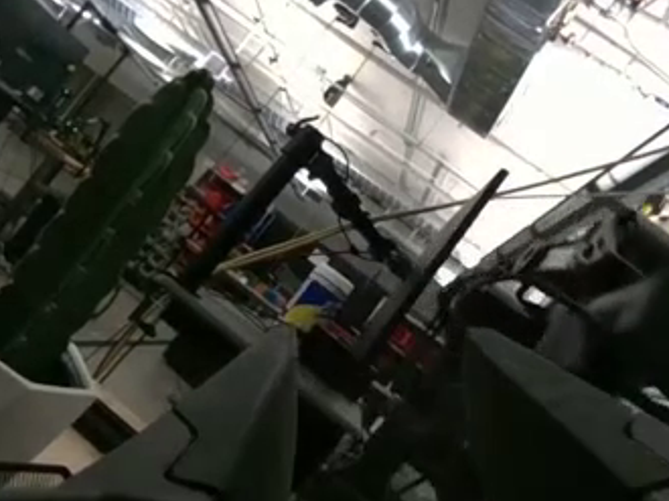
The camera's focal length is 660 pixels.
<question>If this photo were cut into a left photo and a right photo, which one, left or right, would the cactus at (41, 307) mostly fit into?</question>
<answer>left</answer>
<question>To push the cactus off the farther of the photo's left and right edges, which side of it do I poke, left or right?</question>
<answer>left</answer>
